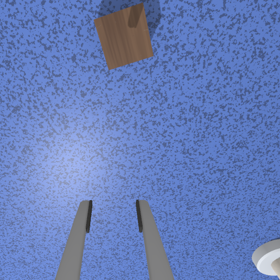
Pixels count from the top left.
> What two moves in the plane normal to the approach direction would put the TCP in line with the cube? (in cm) Round it. Answer in a sentence.
Move 1 cm right and 9 cm up.
> Along the approach direction, how far must the gripper still advance to reach the cube? (in cm) Round it. Tell me briefly.
12 cm.
